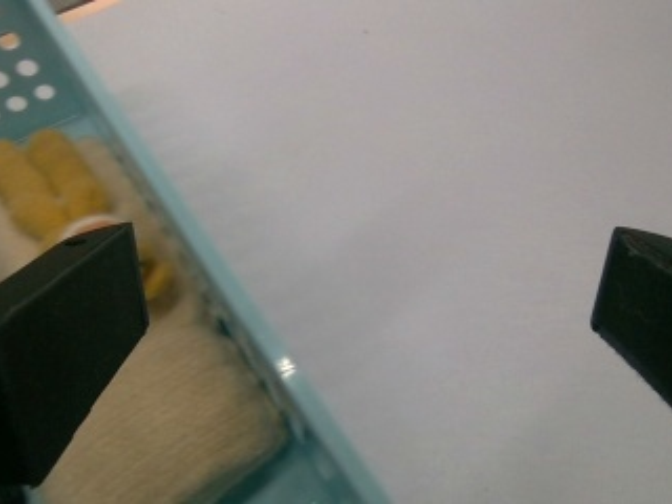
[request] Which is closer to where the photo was taken from, the cream knit work glove at pixel (179, 410) or the spot at pixel (486, 80)?
a: the cream knit work glove at pixel (179, 410) b: the spot at pixel (486, 80)
[reply] a: the cream knit work glove at pixel (179, 410)
[request] What distance separates the spot at pixel (143, 431) from the camera?
a: 313 mm b: 667 mm c: 1421 mm d: 147 mm
[reply] d: 147 mm
[request] what's the real distance the cream knit work glove at pixel (179, 410) to the spot at pixel (486, 80)
a: 261 mm b: 517 mm
[reply] a: 261 mm
[request] Tell me: the spot at pixel (194, 181) or the spot at pixel (658, 477), which is nearer the camera?
a: the spot at pixel (194, 181) b: the spot at pixel (658, 477)
[reply] b: the spot at pixel (658, 477)
[request] Checking: how far is the spot at pixel (143, 431) from the spot at pixel (194, 181)?
a: 140 mm b: 553 mm c: 278 mm d: 70 mm
[reply] a: 140 mm
[request] Determine the distance from the spot at pixel (463, 421) to the spot at pixel (318, 334).
a: 73 mm b: 141 mm c: 38 mm d: 20 mm
[reply] a: 73 mm
[request] distance from camera to the spot at pixel (507, 160)?
a: 67 mm b: 515 mm c: 261 mm d: 132 mm
[reply] c: 261 mm
[request] Looking at this photo, what's the depth of the spot at pixel (318, 334)?
a: 499 mm b: 136 mm c: 323 mm d: 209 mm
[reply] d: 209 mm
